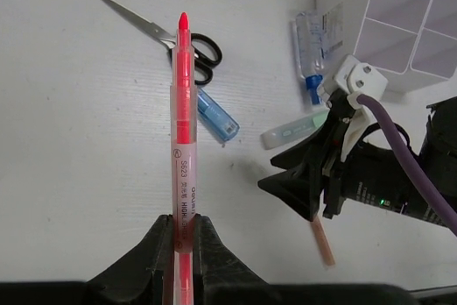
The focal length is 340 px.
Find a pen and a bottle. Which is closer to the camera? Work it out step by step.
Pen: pixel (183, 89), depth: about 12.2 cm
Bottle: pixel (307, 21), depth: about 46.1 cm
Compare the depths: 12.2 < 46.1
Answer: pen
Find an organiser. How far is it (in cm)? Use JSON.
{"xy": [404, 21], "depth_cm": 45.8}
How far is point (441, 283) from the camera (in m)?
0.55
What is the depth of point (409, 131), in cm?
55.0
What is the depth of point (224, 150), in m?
0.43
